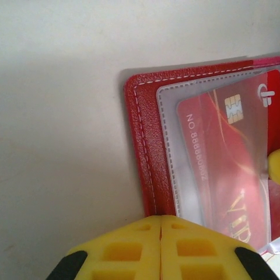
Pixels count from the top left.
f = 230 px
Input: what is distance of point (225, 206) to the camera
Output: Around 0.092 m.
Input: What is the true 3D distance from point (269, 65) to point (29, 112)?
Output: Around 0.091 m.
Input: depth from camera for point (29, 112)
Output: Around 0.065 m.
